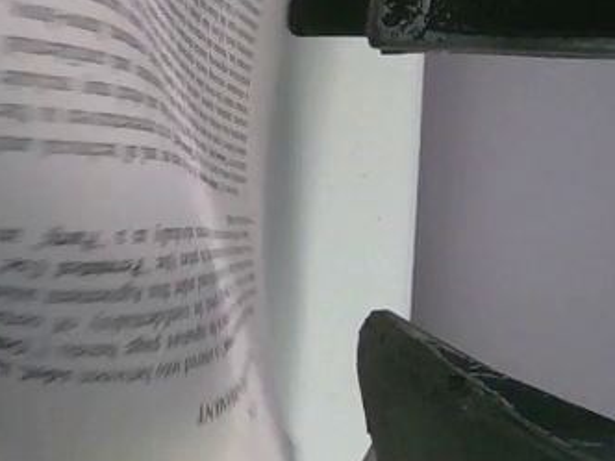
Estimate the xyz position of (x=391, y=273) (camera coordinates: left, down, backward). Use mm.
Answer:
(-45, 24, -476)

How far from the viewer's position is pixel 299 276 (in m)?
0.338

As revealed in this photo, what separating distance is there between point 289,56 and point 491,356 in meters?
0.362

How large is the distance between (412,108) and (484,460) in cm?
35.6

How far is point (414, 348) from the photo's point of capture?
0.127m

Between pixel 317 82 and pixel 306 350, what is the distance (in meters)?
0.123

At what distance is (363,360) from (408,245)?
355mm

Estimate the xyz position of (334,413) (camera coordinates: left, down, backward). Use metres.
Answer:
(-0.012, 0.096, -0.431)

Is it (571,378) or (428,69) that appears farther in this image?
(571,378)

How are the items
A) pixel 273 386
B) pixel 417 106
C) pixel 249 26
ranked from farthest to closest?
pixel 417 106
pixel 273 386
pixel 249 26

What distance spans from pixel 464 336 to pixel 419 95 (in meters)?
0.203

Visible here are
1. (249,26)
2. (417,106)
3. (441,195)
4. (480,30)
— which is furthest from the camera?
(441,195)

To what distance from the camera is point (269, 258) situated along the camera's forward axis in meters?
0.307

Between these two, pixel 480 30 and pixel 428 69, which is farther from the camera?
pixel 428 69

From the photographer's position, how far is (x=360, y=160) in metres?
0.383

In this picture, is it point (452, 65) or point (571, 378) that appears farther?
point (571, 378)

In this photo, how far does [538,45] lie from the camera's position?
0.645ft

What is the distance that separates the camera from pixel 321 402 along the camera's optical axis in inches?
15.89

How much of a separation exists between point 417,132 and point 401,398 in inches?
13.65

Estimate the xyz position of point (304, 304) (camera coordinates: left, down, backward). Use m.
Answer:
(0.003, 0.032, -0.351)

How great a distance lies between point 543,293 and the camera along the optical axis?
0.545 meters

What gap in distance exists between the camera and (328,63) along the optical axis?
0.322 metres

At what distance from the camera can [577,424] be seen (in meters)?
0.099
